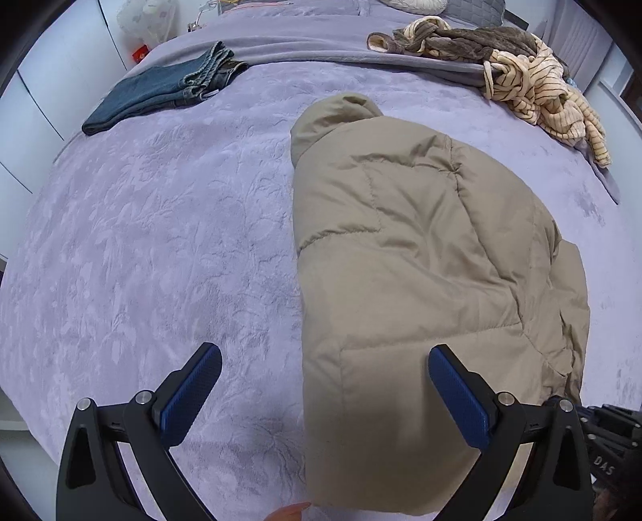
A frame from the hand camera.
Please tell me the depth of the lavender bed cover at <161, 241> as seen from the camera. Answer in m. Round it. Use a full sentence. Along the camera's viewing axis, the lavender bed cover at <161, 241> is 0.24 m out.
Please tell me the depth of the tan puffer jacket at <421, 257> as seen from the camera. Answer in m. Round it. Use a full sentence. Along the camera's viewing axis, the tan puffer jacket at <421, 257> is 0.13 m out.
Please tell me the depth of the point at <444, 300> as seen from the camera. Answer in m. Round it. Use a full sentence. Along the camera's viewing axis, the point at <444, 300> is 0.13 m out.
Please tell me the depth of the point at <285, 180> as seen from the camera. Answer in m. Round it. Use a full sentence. Along the camera's viewing axis, the point at <285, 180> is 0.26 m out.
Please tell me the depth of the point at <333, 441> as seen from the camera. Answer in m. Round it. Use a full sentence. Along the camera's viewing axis, the point at <333, 441> is 0.12 m out.
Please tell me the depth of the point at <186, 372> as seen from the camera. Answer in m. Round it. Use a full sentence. Along the camera's viewing axis, the point at <186, 372> is 0.08 m out.
